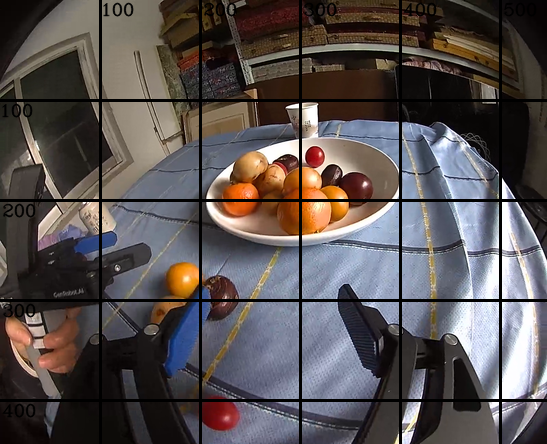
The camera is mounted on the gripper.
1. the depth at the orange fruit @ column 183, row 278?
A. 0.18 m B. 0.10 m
A
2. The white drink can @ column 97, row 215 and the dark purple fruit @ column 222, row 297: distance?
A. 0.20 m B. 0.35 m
B
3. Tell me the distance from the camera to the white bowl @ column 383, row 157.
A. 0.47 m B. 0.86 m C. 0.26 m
C
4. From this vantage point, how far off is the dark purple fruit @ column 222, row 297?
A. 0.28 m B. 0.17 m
B
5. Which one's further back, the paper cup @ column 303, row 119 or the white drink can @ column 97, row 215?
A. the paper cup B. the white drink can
A
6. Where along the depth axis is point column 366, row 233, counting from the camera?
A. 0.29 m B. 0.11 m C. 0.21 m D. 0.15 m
C
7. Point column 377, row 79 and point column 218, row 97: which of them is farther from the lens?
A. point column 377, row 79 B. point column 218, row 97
B
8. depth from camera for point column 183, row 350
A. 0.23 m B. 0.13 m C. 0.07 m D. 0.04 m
C
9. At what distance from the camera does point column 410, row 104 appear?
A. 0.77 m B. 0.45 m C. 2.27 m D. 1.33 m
A
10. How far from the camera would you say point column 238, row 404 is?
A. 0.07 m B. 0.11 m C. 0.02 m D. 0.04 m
B
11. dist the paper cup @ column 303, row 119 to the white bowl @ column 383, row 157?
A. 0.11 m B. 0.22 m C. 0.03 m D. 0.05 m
B
